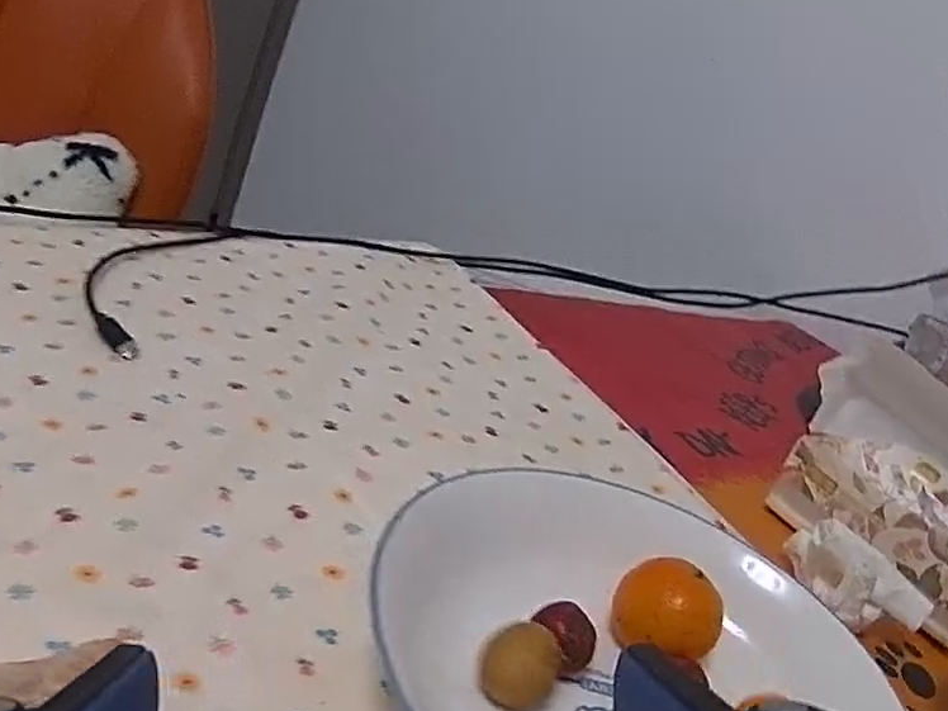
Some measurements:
If the image were wrongly displayed as its mirror image, which way would one look from the brown round fruit at (522,657) to find the small orange at (669,606), left or right?
Answer:
left
Sliding the brown round fruit at (522,657) straight sideways in the image until it meets the small orange at (669,606), which direction would it travel: right or left?
Answer:
right
